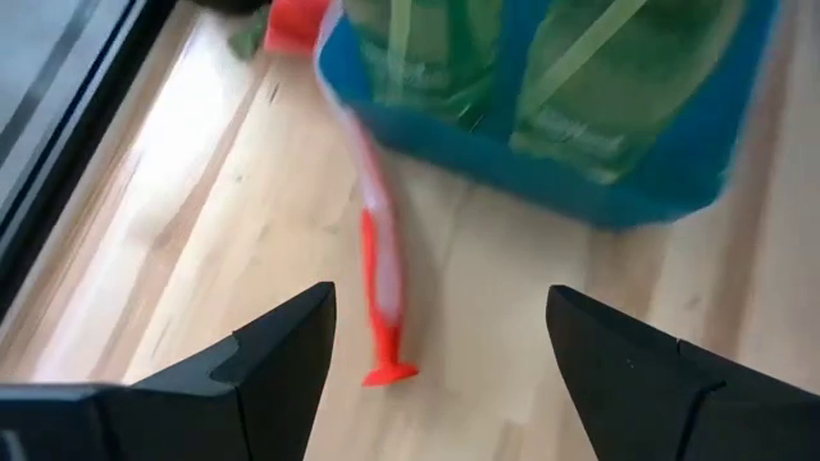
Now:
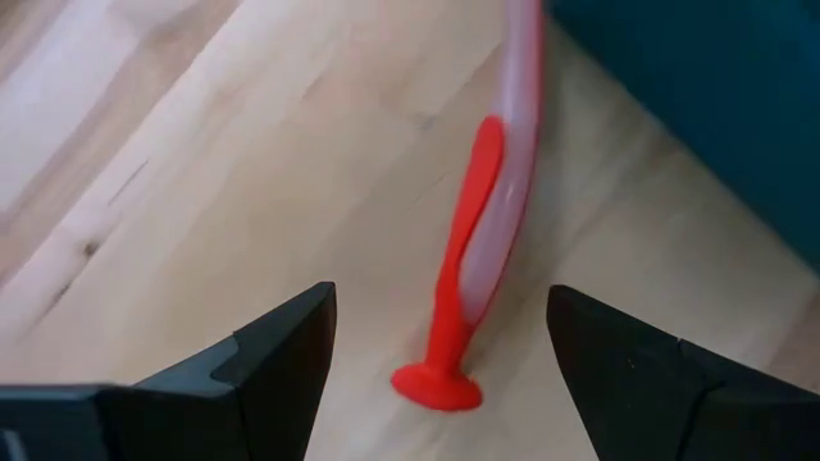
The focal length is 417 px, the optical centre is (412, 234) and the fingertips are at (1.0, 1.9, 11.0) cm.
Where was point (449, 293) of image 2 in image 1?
[375, 313]
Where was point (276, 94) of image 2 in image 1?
[241, 246]
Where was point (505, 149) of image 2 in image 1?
[375, 222]
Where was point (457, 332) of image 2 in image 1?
[387, 333]
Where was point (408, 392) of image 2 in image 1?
[368, 383]
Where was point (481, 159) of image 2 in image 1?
[365, 232]
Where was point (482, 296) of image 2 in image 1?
[393, 306]
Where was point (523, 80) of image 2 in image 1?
[372, 183]
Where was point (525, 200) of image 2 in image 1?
[397, 244]
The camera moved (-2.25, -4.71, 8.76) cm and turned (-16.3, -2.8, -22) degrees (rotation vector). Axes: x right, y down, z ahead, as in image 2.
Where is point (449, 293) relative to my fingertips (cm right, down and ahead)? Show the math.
Same point in image 1: (375, 313)
Lens distortion: small
Corrected for the turn = (375, 313) rotated by (16.3, 2.8, 22) degrees = (391, 181)
Disparity in y = 181 − 293 = -112 px
Pixels from centre = 181 − 234 = -53 px
Depth = (focal length × move down − pixels from centre × move ahead) / disparity = (417 × (-4.71) − (-53) × 8.76) / (-112) = (-1964.07 − (-464.28)) / (-112) = -1499.79 / (-112) = 13.4 cm
Right of the camera = (x − centre x) × depth / focal length = (449 − 412) × 13.4 / 417 = 1.2 cm
Down from the camera = (y − centre y) × depth / focal length = (293 − 234) × 13.4 / 417 = 1.9 cm
Offset = (right, down, depth) − fingertips = (1.2, 1.9, 13.4) − (1.0, 1.9, 11.0) = (0.2, 0.0, 2.4) cm
Would the fingertips close on that exact spot? no
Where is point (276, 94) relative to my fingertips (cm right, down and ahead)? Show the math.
Same point in image 1: (241, 246)
Lens distortion: small
Corrected for the turn = (241, 246) rotated by (16.3, 2.8, 22) degrees = (287, 64)
Disparity in y = 64 − 94 = -30 px
Pixels from centre = 64 − 234 = -170 px
Depth = (focal length × move down − pixels from centre × move ahead) / disparity = (417 × (-4.71) − (-170) × 8.76) / (-30) = (-1964.07 − (-1489.2)) / (-30) = -474.87 / (-30) = 15.8 cm
Right of the camera = (x − centre x) × depth / focal length = (276 − 412) × 15.8 / 417 = -5.2 cm
Down from the camera = (y − centre y) × depth / focal length = (94 − 234) × 15.8 / 417 = -5.3 cm
Offset = (right, down, depth) − fingertips = (-5.2, -5.3, 15.8) − (1.0, 1.9, 11.0) = (-6.2, -7.2, 4.8) cm
Would the fingertips close on that exact spot? no
